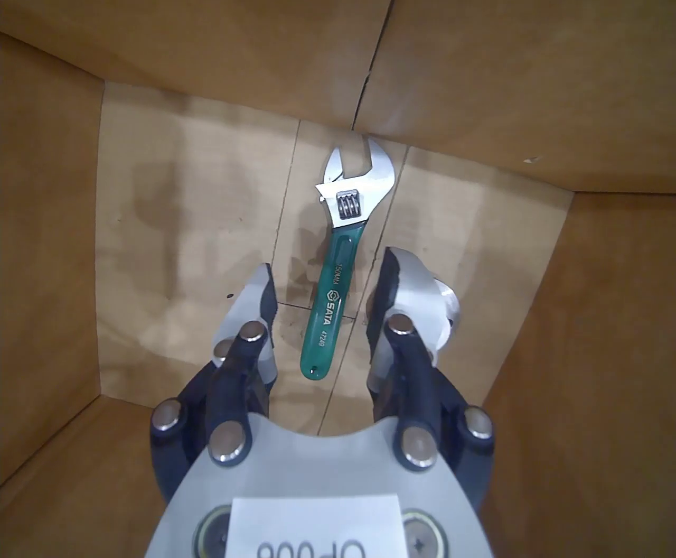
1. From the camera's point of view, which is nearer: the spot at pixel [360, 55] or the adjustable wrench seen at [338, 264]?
spot at pixel [360, 55]
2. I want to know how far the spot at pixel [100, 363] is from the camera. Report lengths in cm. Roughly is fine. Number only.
18
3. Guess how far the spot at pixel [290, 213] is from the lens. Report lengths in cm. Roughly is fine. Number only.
15
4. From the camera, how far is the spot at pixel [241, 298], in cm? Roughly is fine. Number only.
10
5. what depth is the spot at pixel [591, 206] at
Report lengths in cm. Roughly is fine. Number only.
14
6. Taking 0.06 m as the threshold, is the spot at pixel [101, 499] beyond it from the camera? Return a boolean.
True
